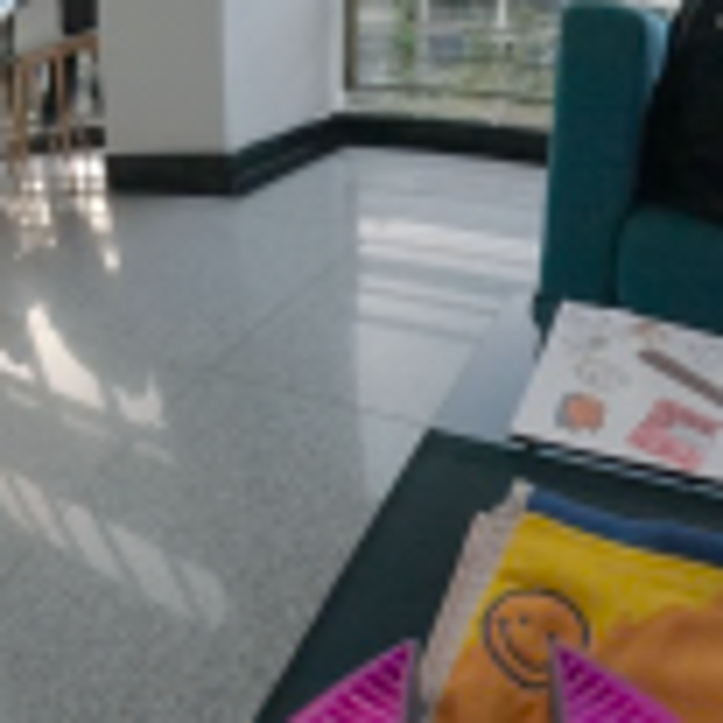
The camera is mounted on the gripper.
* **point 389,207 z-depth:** 207.6 cm.
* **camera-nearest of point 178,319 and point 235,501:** Point 235,501.
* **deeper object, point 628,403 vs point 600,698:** Point 628,403.
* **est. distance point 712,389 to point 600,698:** 27.0 cm.
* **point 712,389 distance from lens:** 32.2 cm.
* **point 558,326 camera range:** 39.0 cm.
